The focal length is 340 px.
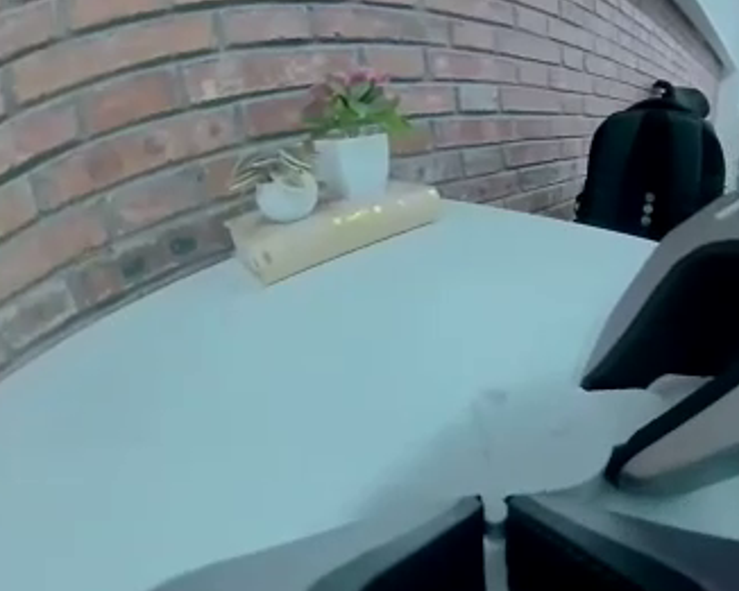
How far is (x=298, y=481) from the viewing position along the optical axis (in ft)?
0.48

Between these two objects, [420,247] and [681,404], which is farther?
[420,247]

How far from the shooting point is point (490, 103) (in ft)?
1.98

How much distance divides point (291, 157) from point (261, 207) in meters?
0.06

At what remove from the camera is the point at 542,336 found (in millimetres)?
194

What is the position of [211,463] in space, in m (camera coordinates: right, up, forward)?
(-0.085, -0.082, 0.168)

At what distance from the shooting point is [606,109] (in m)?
0.82

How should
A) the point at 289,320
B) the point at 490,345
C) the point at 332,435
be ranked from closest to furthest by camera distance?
the point at 332,435 → the point at 490,345 → the point at 289,320

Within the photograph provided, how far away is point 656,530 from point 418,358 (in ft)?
0.52

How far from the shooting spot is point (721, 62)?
1365 millimetres

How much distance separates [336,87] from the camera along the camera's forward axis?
349 millimetres

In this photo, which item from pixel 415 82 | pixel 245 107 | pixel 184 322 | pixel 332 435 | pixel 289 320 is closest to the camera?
pixel 332 435

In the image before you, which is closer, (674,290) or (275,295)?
(674,290)

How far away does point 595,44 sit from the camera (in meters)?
0.70

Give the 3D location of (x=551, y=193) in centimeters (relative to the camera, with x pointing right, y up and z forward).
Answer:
(45.6, 28.1, 79.2)

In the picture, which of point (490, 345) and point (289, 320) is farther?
point (289, 320)

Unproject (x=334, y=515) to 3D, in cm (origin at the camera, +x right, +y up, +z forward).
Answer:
(-1.9, -8.8, 12.8)

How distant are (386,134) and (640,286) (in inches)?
13.57

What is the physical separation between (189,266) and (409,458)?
39.8 centimetres

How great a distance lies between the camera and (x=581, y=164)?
32.55 inches

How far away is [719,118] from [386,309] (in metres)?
3.36

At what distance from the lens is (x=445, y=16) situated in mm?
496

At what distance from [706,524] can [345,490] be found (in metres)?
0.15
